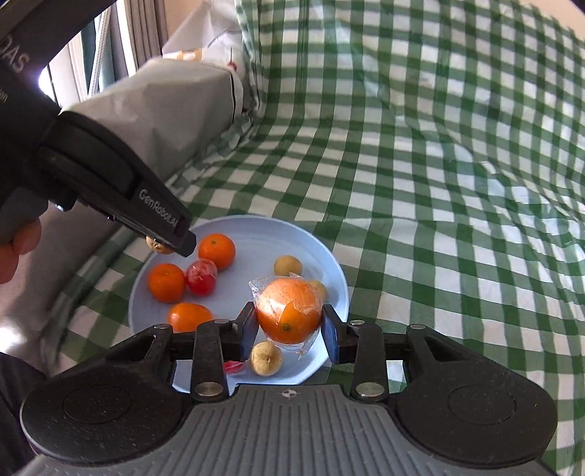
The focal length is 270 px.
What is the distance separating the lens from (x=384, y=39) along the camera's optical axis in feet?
1.330

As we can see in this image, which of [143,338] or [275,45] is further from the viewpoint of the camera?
[275,45]

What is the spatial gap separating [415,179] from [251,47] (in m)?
0.423

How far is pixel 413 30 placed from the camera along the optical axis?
37.2 centimetres

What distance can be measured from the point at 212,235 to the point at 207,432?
9.41 inches

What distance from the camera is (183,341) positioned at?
87 mm

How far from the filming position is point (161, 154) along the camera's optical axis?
1.086 ft

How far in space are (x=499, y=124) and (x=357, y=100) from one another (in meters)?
0.308

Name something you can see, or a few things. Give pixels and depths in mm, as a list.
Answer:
- elongated orange fruit [189, 316]: 203 mm
- plastic-wrapped orange [288, 314]: 121 mm
- mandarin [166, 283]: 231 mm
- small tan round fruit [287, 266]: 258 mm

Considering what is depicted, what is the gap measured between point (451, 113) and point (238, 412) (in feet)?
1.910

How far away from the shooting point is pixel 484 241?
0.306m

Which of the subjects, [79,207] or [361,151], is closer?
[79,207]

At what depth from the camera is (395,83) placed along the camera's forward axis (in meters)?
0.437

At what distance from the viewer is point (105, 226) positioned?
0.269 metres

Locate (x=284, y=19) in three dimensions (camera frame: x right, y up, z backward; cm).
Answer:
(-1.3, 48.2, -43.9)

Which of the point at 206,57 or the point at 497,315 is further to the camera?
the point at 206,57

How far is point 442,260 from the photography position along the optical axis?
0.288 metres

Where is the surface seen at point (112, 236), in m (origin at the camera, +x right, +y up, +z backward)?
(-0.214, 0.011, -0.278)
